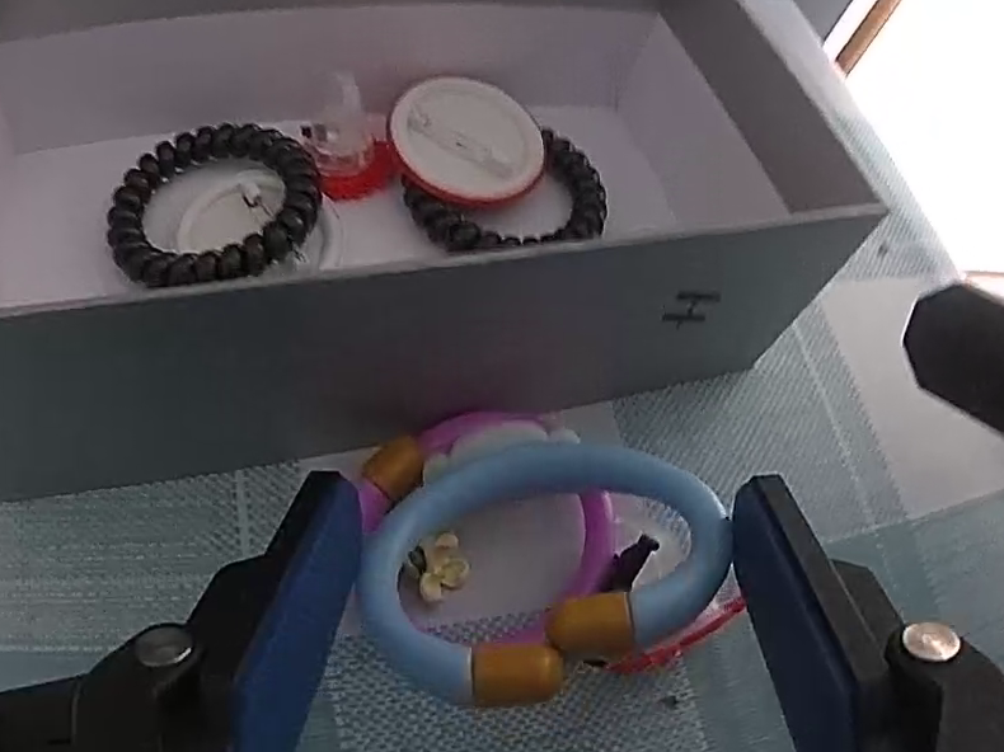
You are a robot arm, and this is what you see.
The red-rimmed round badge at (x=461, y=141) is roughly 4 centimetres across.
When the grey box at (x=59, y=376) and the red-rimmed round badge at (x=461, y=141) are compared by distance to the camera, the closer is the grey box.
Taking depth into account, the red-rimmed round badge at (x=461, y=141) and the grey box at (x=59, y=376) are 12 centimetres apart.
